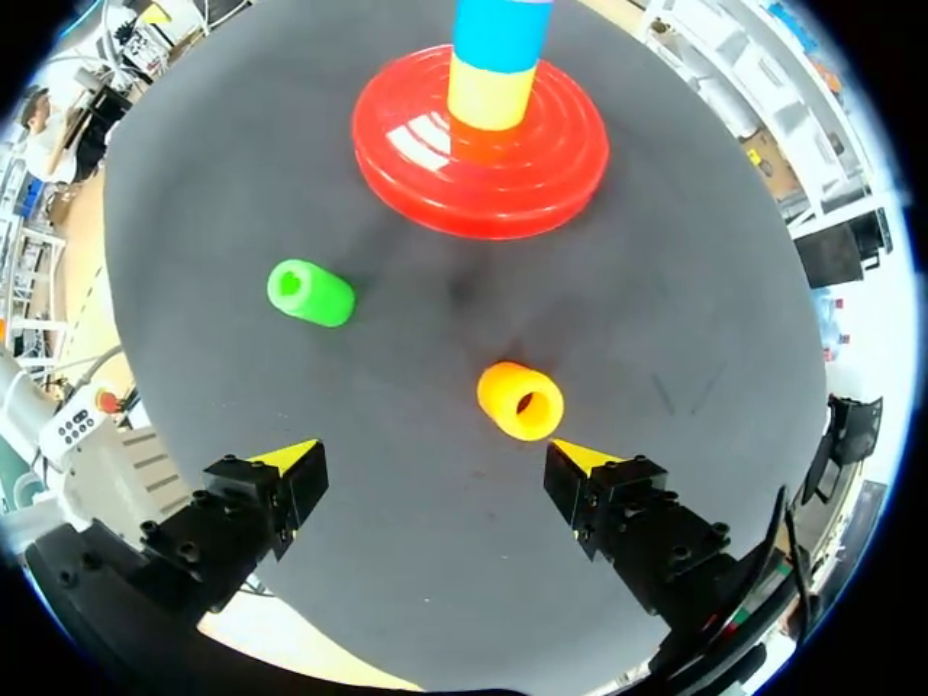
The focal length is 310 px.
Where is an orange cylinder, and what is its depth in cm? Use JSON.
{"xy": [516, 395], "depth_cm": 11.2}
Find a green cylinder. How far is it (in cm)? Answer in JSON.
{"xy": [305, 290], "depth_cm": 11.5}
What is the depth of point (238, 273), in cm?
16.8
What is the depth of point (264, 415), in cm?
16.5
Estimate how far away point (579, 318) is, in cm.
16.6
